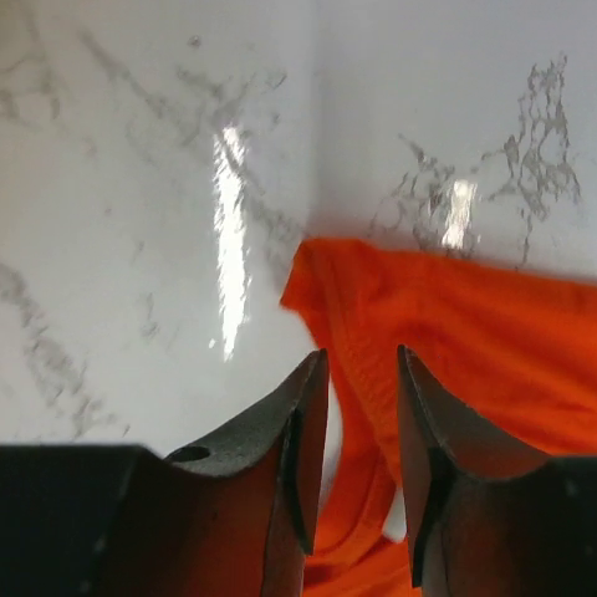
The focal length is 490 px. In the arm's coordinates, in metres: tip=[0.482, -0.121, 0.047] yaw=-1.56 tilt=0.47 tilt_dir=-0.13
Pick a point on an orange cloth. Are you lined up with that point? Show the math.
Orange cloth: at (577, 367)
Spot straight below the gripper: (354, 316)
Gap right in the picture: about 0.089 m
Gap up in the picture: about -0.026 m
Picture right, in the arm's axes = (cos(yaw), sin(yaw)) = (cos(-1.56), sin(-1.56)) = (0.011, -1.000)
Picture up, in the arm's axes = (-sin(yaw), cos(yaw)) = (1.000, 0.011)
Move = gap right * picture right + gap up * picture up = 0.089 * (0.011, -1.000) + (-0.026) * (1.000, 0.011) = (-0.025, -0.089) m
Goal = tip + move = (0.482, -0.121) + (-0.025, -0.089) = (0.457, -0.210) m
Distance to move = sqrt((-0.025)^2 + (-0.089)^2) = 0.092 m
Lined up (within 0.02 m)? 0.092 >= 0.02, so no
